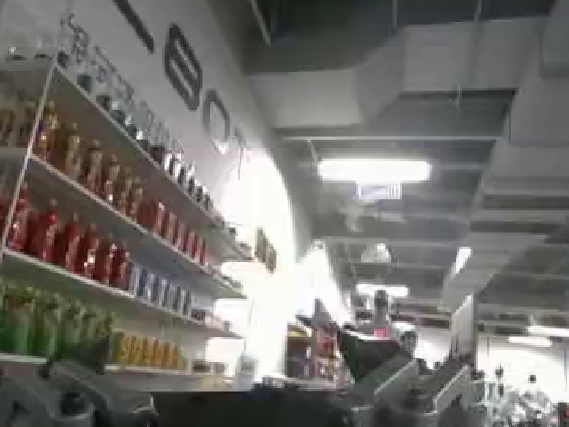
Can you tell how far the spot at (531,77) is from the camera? 4.687 meters
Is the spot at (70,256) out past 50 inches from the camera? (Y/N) Y
